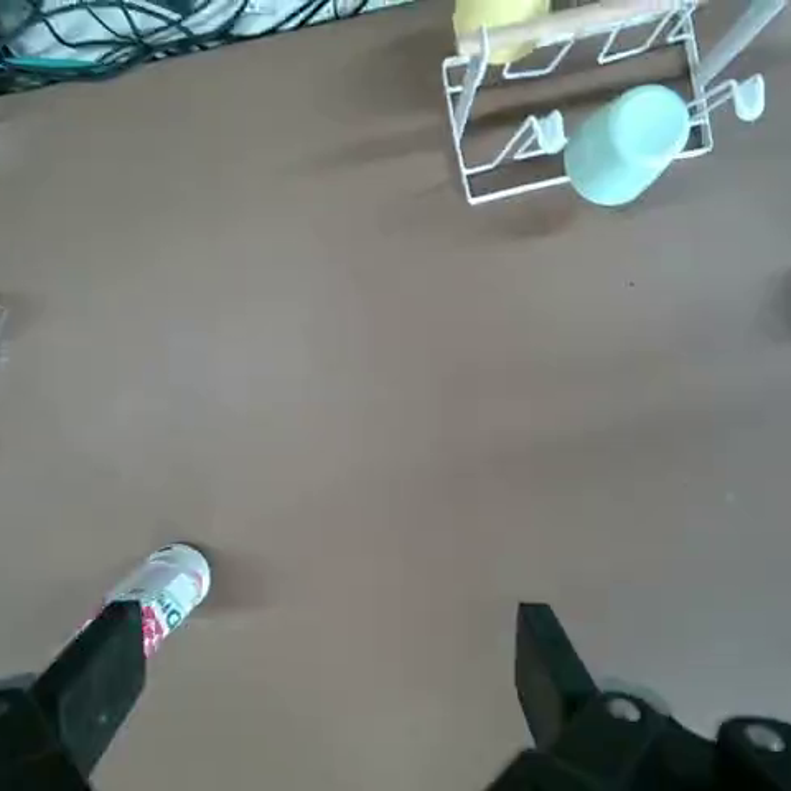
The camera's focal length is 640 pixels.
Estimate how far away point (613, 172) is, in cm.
46.8
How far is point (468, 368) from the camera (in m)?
0.618
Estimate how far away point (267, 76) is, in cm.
60.8
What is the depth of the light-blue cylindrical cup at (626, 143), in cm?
46.5
